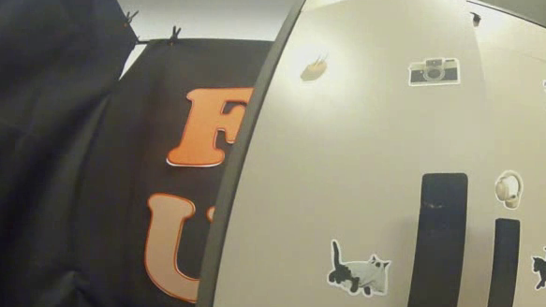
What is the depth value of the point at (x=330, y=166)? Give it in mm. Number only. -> 325
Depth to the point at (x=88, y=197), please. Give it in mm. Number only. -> 828
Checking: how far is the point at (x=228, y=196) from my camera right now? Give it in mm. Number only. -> 336
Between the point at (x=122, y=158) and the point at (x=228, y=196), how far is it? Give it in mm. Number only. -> 768
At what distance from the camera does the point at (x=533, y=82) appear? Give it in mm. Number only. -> 336
